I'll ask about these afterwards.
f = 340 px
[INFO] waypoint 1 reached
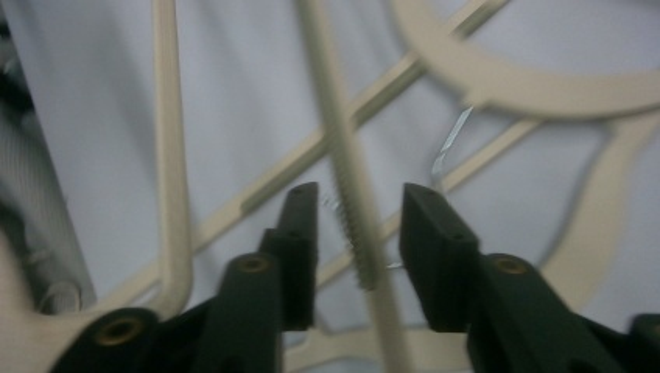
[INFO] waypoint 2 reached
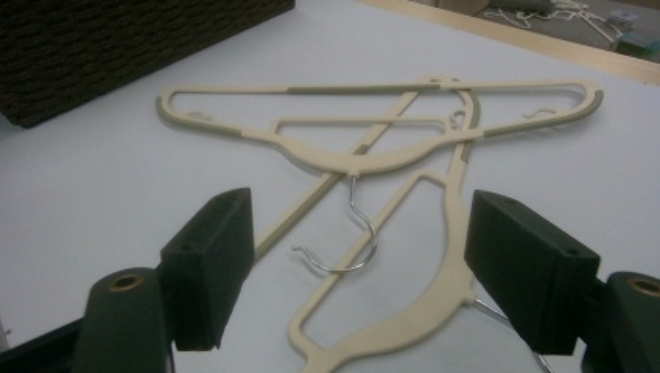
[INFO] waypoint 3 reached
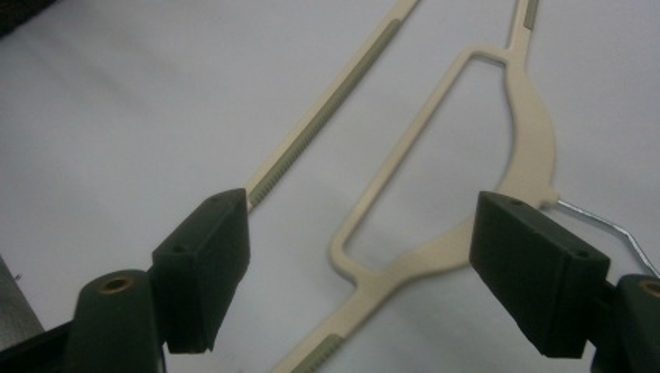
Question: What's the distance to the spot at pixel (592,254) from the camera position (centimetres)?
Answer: 6.6

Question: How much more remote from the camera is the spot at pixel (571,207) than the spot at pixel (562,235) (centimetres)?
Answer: 7.7

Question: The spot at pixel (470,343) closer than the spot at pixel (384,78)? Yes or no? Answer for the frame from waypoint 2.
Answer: yes

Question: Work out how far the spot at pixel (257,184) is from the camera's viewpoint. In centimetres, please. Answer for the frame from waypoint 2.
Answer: 26.3

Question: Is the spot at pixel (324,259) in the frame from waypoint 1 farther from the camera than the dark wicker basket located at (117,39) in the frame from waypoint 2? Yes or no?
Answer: no

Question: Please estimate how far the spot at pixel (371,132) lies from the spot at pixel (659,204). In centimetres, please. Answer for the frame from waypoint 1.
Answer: 11.2

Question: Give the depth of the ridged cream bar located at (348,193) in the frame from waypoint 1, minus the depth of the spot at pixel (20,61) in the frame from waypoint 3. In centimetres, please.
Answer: -11.0

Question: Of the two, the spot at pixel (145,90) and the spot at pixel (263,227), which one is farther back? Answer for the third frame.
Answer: spot at pixel (145,90)

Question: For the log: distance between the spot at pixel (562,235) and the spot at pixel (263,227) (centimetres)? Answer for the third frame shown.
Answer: 12.8

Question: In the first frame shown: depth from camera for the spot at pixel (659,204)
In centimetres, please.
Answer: 12.4

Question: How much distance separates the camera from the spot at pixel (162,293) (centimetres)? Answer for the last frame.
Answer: 6.5

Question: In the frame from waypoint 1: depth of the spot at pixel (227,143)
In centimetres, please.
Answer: 18.1

